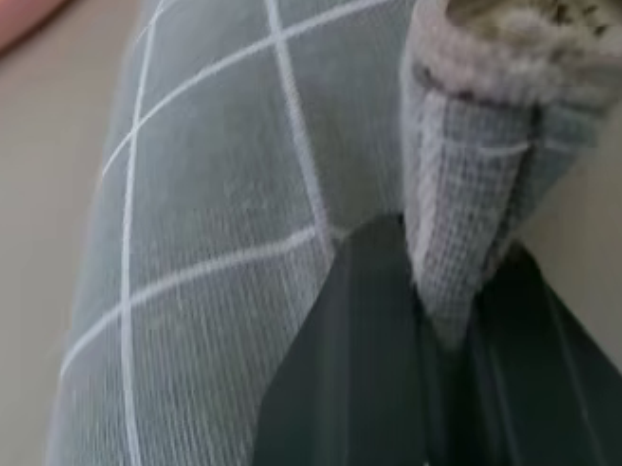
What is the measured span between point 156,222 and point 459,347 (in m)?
0.067

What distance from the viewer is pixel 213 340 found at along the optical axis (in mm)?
102

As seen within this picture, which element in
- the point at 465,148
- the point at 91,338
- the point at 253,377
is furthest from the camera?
the point at 91,338

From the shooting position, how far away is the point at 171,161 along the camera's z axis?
0.130 meters

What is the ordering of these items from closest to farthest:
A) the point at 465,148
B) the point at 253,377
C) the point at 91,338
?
1. the point at 465,148
2. the point at 253,377
3. the point at 91,338

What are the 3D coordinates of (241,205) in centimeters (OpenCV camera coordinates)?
(-1.0, -0.4, 11.4)

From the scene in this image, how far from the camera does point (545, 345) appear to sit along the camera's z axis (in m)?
0.064

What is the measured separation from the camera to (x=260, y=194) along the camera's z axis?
0.113m

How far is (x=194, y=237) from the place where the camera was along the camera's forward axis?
11.5 cm

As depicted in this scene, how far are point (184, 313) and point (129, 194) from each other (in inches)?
1.54

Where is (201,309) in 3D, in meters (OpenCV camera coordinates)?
(-0.015, 0.011, 0.106)

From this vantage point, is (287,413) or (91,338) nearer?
(287,413)

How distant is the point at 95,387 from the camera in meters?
0.109

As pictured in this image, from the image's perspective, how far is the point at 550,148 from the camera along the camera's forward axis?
0.204 feet

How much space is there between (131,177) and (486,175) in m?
0.091

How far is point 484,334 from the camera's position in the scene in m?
0.065

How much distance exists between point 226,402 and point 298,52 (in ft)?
0.197

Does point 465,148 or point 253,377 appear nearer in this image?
point 465,148

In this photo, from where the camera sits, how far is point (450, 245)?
6.6 centimetres

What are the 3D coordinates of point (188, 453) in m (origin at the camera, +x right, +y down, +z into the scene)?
(-0.015, 0.027, 0.095)

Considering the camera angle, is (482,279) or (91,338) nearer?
(482,279)

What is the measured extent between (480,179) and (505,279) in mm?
12

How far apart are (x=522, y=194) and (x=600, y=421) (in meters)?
0.020
